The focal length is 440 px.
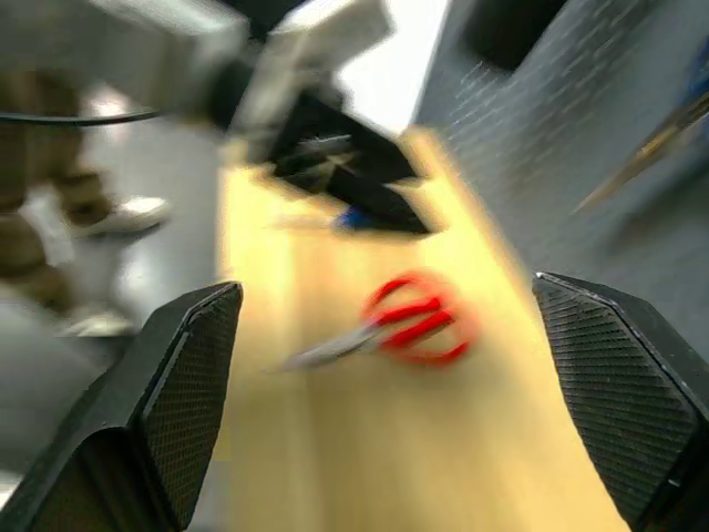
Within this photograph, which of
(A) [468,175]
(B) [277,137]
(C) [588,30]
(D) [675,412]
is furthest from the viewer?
(A) [468,175]

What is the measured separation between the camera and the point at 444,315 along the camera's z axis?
0.347 metres

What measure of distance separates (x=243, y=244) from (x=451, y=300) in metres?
0.187

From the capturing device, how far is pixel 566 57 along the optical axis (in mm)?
366

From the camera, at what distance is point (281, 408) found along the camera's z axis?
0.908 ft

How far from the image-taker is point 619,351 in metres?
0.072

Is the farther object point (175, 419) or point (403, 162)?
point (403, 162)

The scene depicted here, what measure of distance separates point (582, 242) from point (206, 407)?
36.7 cm

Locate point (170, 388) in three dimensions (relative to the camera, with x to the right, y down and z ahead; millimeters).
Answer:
(-27, 19, 65)

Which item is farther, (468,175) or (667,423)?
(468,175)

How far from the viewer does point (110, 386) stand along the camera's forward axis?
0.204 ft

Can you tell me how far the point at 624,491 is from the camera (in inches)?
2.77

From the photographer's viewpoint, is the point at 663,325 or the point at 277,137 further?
the point at 277,137

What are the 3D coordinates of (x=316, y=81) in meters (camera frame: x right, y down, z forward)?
(-0.015, -0.087, 0.206)

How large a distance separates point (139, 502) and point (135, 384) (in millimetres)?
18

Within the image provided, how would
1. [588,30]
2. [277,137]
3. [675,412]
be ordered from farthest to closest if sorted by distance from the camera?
[588,30] → [277,137] → [675,412]

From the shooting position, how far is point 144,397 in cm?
6.0

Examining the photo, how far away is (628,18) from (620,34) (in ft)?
0.036

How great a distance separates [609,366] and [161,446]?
2.90 inches

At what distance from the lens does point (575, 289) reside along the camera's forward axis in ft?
0.283

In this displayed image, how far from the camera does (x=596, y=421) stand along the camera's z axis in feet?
0.258

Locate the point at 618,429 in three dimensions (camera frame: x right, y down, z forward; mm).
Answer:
(46, 28, 72)

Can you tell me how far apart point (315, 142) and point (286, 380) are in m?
0.159
